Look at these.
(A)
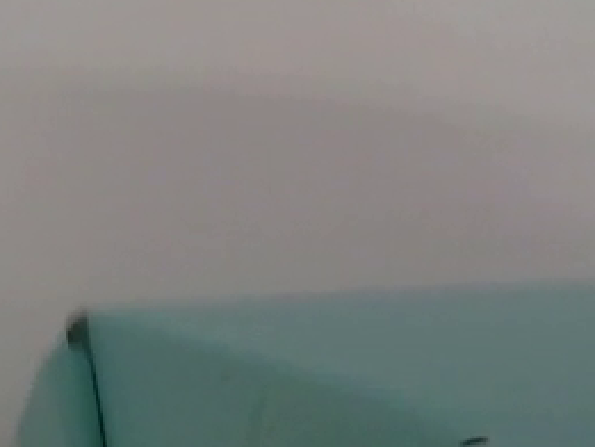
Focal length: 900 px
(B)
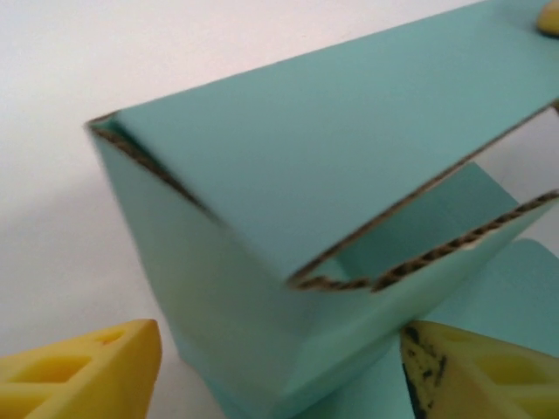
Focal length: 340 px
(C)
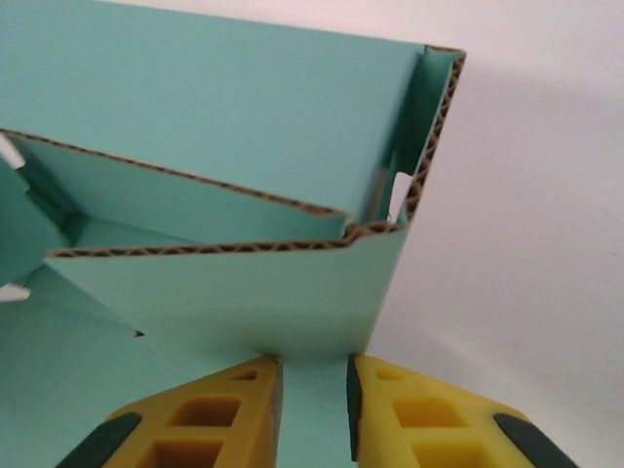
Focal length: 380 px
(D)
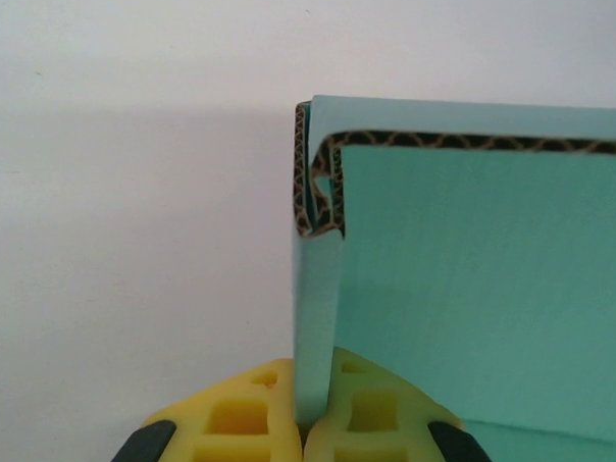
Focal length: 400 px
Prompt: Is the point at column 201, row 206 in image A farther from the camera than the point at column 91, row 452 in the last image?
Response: Yep

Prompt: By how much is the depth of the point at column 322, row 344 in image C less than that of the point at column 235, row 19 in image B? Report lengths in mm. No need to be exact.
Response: 148 mm

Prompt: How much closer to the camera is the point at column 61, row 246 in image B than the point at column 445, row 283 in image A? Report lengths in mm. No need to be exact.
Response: 97 mm

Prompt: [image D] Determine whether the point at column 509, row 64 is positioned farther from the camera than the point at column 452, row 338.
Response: Yep

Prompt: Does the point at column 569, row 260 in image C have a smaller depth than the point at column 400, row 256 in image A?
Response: Yep

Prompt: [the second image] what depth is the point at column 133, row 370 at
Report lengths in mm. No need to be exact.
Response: About 80 mm

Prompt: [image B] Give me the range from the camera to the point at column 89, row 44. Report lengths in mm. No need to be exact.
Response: About 192 mm

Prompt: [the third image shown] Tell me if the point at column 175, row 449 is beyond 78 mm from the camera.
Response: Nope

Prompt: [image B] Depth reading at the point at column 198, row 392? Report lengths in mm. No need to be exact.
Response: About 118 mm

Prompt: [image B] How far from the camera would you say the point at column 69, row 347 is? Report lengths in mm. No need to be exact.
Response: About 75 mm

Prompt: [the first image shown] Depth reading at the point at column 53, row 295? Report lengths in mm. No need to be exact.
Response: About 185 mm

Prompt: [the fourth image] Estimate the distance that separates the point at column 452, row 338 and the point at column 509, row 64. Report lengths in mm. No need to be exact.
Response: About 331 mm

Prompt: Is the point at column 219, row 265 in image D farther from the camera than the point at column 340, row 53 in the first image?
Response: Nope

